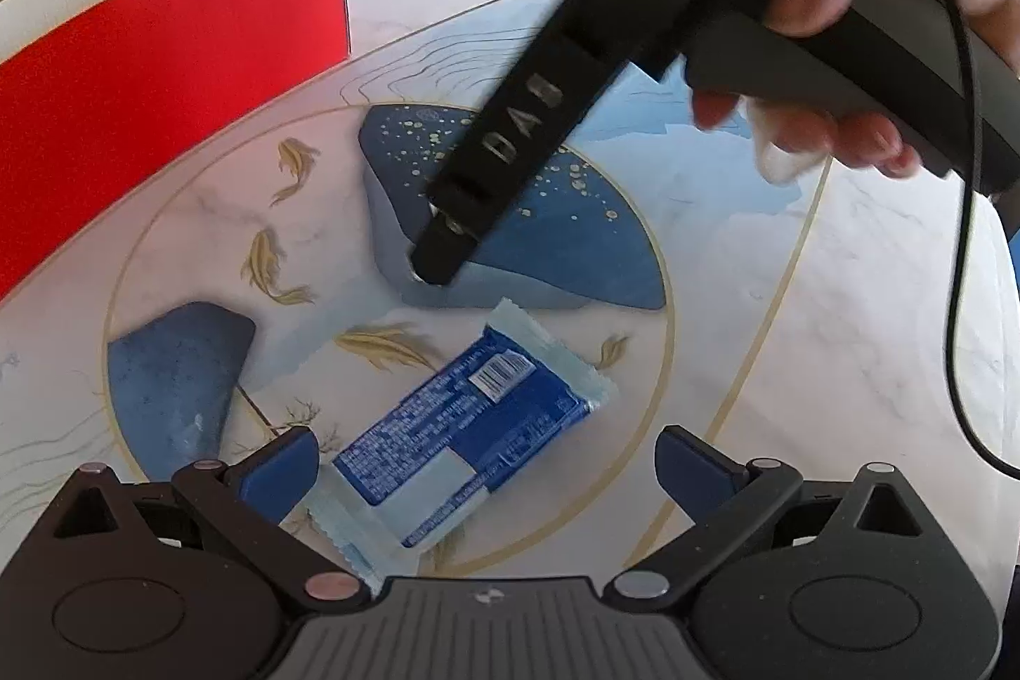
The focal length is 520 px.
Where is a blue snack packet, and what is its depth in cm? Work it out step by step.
Position in the image: (424, 466)
Edges: (407, 395), (495, 490)
Apparent size = sqrt((495 - 407)^2 + (490 - 395)^2) = 129 px
Real size ≈ 3.9 cm
Distance = focal length * real size / apparent size = 520 * 3.9 / 129 = 15.7 cm
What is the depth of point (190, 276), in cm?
19.5
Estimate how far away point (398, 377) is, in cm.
17.1
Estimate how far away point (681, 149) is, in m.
0.261
